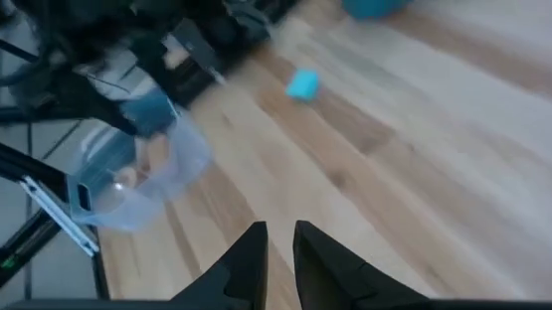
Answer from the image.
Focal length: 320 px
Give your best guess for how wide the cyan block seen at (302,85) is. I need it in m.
0.034 m.
